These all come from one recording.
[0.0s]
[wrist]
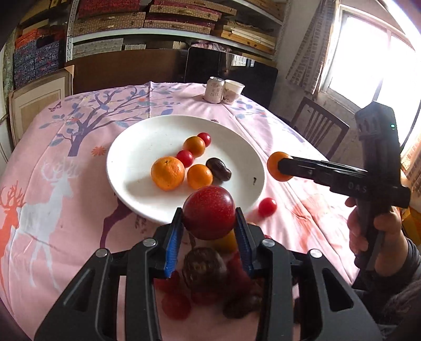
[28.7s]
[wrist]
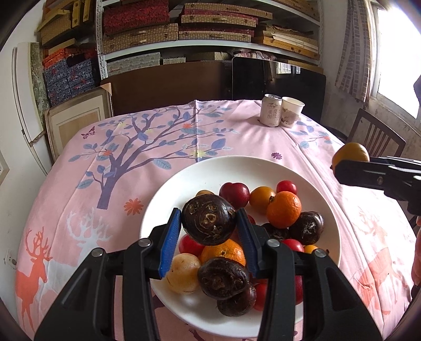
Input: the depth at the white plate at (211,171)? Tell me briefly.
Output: Close to 256 mm.
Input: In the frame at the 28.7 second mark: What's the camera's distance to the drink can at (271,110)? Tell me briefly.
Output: Depth: 417 mm.
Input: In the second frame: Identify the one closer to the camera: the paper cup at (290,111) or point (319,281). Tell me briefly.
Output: Point (319,281).
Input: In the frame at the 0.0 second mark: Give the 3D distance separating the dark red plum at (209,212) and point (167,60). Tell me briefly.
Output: ~1264 mm
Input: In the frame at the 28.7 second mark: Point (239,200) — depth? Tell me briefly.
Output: Looks like 202 mm.
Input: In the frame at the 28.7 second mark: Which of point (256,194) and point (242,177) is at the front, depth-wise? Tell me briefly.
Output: Pretty sure it's point (256,194).
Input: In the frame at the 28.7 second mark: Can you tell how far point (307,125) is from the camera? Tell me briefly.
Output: About 452 mm.
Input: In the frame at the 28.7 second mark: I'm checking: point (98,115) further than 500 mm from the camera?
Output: yep
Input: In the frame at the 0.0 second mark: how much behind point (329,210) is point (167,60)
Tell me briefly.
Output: Around 702 mm, I think.
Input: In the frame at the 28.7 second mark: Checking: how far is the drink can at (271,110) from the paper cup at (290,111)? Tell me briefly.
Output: Best guess: 65 mm.
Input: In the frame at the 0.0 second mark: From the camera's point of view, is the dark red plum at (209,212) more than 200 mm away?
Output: nope
